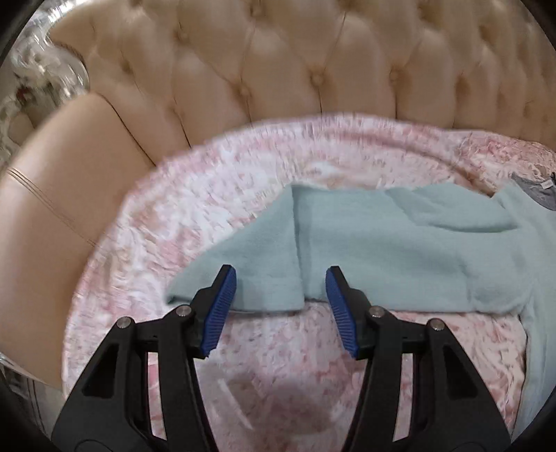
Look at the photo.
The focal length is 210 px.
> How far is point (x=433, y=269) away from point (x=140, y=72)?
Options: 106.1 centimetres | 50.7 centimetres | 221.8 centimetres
50.7 centimetres
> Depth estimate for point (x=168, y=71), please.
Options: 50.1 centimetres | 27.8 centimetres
27.8 centimetres
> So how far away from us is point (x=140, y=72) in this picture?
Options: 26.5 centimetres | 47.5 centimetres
26.5 centimetres
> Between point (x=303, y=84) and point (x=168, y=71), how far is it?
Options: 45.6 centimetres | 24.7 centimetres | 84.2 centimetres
24.7 centimetres
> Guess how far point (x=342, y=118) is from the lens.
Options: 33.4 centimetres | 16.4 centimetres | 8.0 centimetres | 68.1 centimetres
33.4 centimetres
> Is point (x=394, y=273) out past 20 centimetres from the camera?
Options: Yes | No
No
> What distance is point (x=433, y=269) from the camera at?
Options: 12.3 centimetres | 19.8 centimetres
12.3 centimetres
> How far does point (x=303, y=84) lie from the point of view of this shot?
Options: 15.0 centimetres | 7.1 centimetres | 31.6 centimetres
31.6 centimetres
